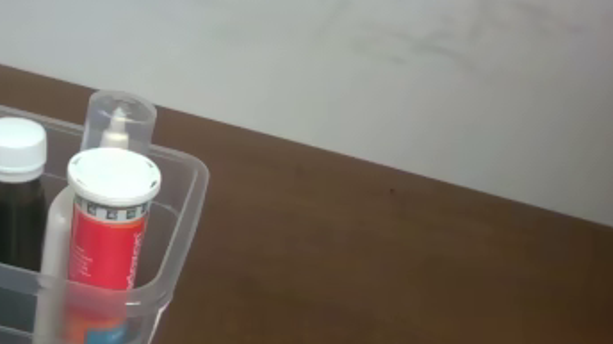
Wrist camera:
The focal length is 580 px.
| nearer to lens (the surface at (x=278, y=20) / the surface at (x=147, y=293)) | the surface at (x=147, y=293) |
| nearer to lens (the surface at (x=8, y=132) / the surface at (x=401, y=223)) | the surface at (x=8, y=132) |
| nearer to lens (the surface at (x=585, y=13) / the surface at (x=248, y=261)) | the surface at (x=248, y=261) |
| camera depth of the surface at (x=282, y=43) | 58.7 cm |
